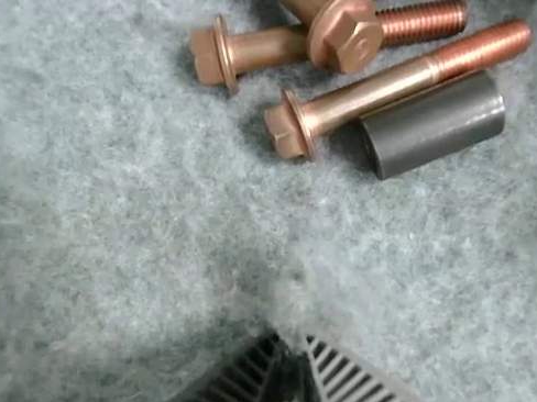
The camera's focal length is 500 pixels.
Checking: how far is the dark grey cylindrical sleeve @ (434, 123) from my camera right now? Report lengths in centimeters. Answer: That's 12.6 cm.
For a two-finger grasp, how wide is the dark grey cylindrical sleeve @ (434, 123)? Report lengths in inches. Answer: The dark grey cylindrical sleeve @ (434, 123): about 0.7 in.
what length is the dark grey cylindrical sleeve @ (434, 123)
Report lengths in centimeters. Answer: It measures roughly 3.6 cm.
